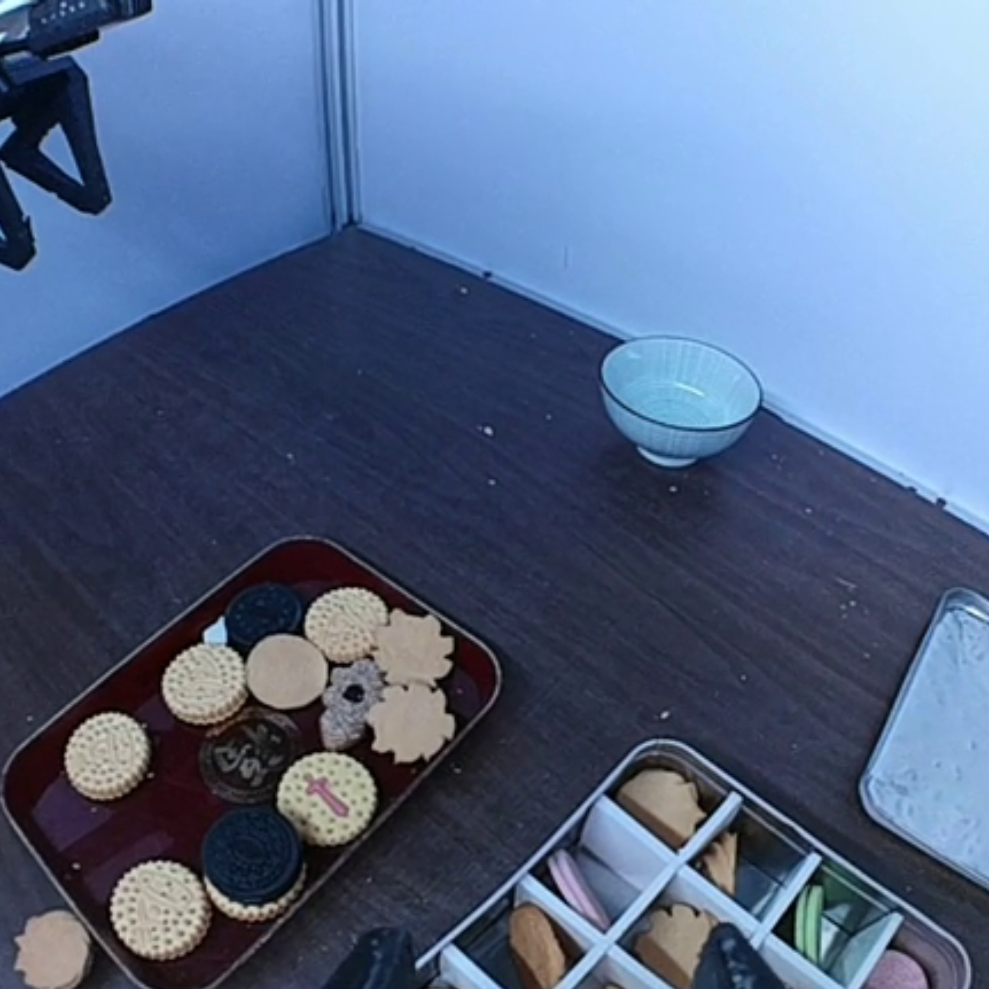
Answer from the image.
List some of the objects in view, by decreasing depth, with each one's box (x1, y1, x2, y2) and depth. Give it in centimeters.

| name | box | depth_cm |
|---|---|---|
| light blue bowl | [601, 337, 762, 468] | 55.4 |
| round beige cookie | [305, 587, 388, 663] | 41.4 |
| black sandwich cookie | [225, 583, 303, 656] | 41.1 |
| leaf-shaped cookie | [374, 610, 454, 684] | 39.9 |
| round beige cookie | [246, 633, 328, 711] | 38.9 |
| round beige cookie | [161, 645, 248, 725] | 37.7 |
| leaf-shaped cookie | [367, 684, 457, 764] | 37.1 |
| round beige cookie | [278, 753, 379, 847] | 34.3 |
| round beige cookie | [64, 711, 151, 801] | 34.2 |
| round beige cookie | [204, 874, 305, 922] | 29.7 |
| pink cookie | [548, 851, 610, 932] | 29.3 |
| round beige cookie | [110, 860, 211, 961] | 29.2 |

